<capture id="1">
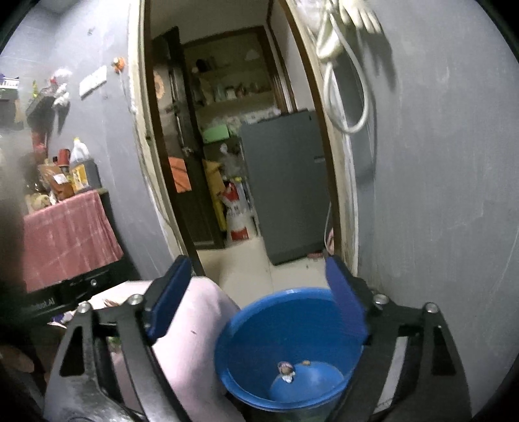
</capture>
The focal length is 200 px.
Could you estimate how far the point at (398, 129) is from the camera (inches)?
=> Approximately 17.7 in.
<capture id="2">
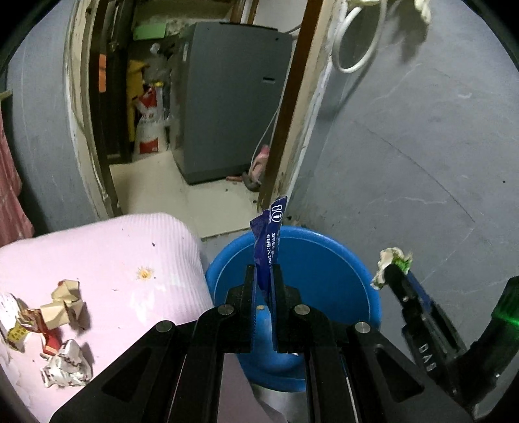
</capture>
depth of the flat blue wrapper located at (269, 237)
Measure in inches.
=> Approximately 4.6 in.
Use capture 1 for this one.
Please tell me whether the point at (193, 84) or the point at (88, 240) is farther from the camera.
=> The point at (193, 84).
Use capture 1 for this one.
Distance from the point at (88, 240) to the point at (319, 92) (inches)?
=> Approximately 39.3 in.
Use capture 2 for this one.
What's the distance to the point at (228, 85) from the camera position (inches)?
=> Approximately 29.0 in.
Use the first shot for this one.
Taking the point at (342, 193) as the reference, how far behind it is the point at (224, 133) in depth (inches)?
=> Approximately 38.2 in.
